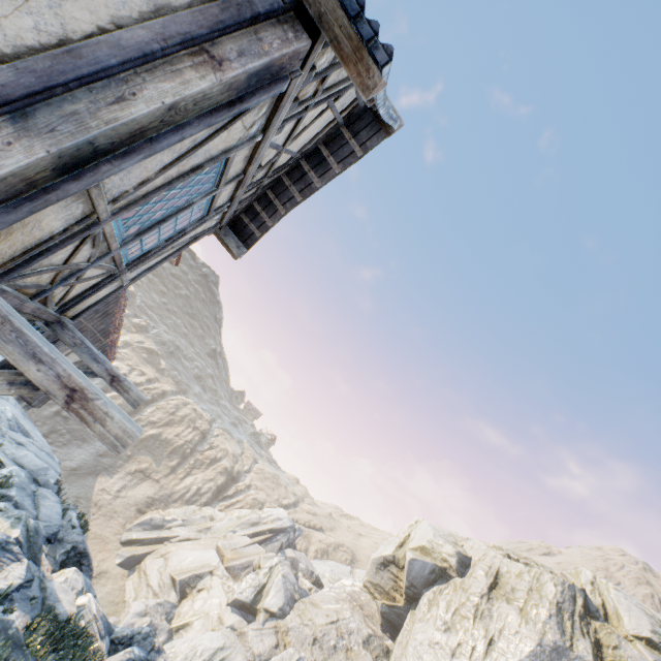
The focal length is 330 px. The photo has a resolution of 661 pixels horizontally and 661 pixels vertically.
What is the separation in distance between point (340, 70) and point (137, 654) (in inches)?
440

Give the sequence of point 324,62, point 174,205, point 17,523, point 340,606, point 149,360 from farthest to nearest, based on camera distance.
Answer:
point 149,360 > point 340,606 > point 17,523 > point 174,205 > point 324,62

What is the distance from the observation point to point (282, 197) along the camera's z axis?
6273mm

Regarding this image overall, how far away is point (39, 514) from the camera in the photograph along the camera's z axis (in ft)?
27.3

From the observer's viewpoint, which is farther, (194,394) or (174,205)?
(194,394)

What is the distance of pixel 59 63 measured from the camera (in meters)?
1.79

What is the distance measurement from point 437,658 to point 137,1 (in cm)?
3062

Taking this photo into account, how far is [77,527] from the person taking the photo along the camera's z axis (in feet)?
29.8

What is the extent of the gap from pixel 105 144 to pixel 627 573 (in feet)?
320

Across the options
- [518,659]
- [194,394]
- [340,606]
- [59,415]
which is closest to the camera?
[518,659]

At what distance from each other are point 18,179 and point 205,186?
2227 mm

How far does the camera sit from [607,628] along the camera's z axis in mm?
20188

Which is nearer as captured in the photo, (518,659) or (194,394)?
(518,659)

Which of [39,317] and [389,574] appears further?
[389,574]

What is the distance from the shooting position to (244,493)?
158 ft

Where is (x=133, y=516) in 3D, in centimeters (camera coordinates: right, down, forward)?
(-1933, 1831, 3247)

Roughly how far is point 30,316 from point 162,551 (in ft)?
115

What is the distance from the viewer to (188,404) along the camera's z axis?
55844 mm

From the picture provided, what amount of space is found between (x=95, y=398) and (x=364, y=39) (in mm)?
3162

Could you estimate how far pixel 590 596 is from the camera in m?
22.5

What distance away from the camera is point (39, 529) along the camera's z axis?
7.32m

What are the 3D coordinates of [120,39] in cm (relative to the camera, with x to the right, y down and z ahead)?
(-123, -171, 194)

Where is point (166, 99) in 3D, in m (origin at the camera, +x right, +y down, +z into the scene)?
(-1.04, -1.47, 2.11)
